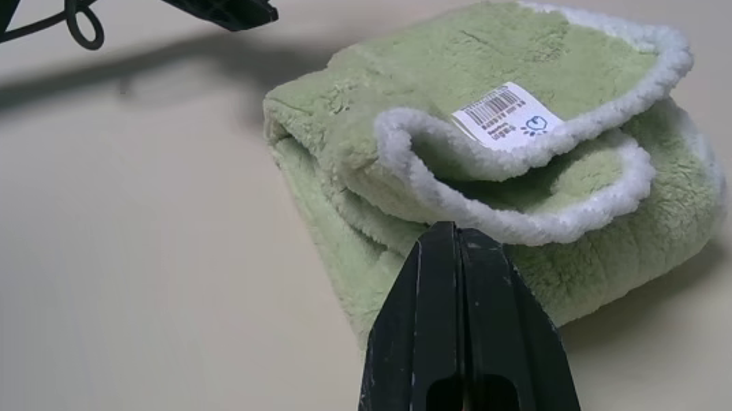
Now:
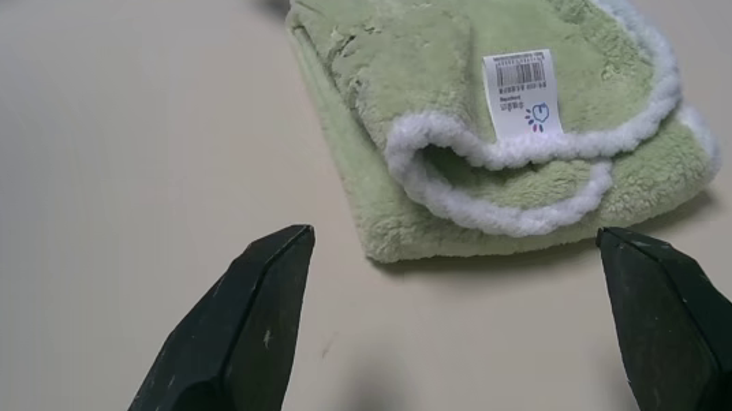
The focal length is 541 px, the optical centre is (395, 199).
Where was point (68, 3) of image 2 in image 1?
[56, 136]
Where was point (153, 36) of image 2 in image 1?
[137, 157]
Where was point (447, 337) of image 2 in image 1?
out of view
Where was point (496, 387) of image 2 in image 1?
out of view
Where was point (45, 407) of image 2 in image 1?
out of view
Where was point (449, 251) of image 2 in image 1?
hidden
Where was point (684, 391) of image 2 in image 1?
on the gripper
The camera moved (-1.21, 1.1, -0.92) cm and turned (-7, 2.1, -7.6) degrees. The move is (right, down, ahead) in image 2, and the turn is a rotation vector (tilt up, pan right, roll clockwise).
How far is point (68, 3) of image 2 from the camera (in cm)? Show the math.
Same point in image 1: (56, 136)
Lens distortion: small
Without the rotation = (56, 136) rotated by (7, -2.1, 7.6) degrees = (34, 17)
Parallax in x = 34 - 68 = -34 px
Pixels from centre = 34 - 395 = -361 px
Depth = (focal length × move right - pixels from centre × move ahead) / parallax = (541 × (-1.21) - (-361) × (-0.92)) / (-34) = (-654.61 - 332.12) / (-34) = -986.73 / (-34) = 29.0 cm
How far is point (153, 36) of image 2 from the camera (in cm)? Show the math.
Same point in image 1: (137, 157)
Lens distortion: small
Without the rotation = (137, 157) rotated by (7, -2.1, 7.6) degrees = (119, 52)
Parallax in x = 119 - 153 = -34 px
Pixels from centre = 119 - 395 = -276 px
Depth = (focal length × move right - pixels from centre × move ahead) / parallax = (541 × (-1.21) - (-276) × (-0.92)) / (-34) = (-654.61 - 253.92) / (-34) = -908.53 / (-34) = 26.7 cm
